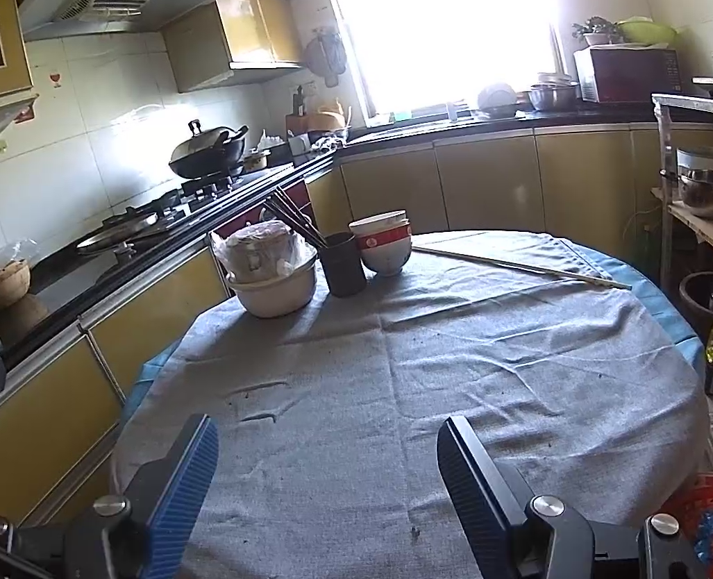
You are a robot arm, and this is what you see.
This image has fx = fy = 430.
- which is deeper the dark cup at pixel (343, 262) or the round tabletop at pixel (457, 372)
Reply in plain English.
- the dark cup
- For my depth test, please say which of the red-banded bowl at pixel (384, 243) and the surface at (316, 129) is the farther object. Reply in plain English.
- I think the surface at (316, 129).
- Next, the distance between the surface at (313, 308) and the red-banded bowl at pixel (384, 243). Reply in plain English.
- Somewhere around 182 millimeters.
- Tell me the distance from the viewpoint to the surface at (132, 324). Reply in plain English.
- It's roughly 778 millimeters from the lens.
- camera to the thin stick at pixel (516, 265) distance pls
Reply in plain English.
- That's 762 millimeters.
- Please report the distance between the lens and the surface at (621, 219). Reply in plain English.
- Somewhere near 1586 millimeters.
- Depth of the surface at (395, 455) from the viewer? Reply in plain English.
- That's 425 millimeters.
- Would you say the surface at (490, 271) sits under 400 millimeters away from the camera? (Y/N)
- N.
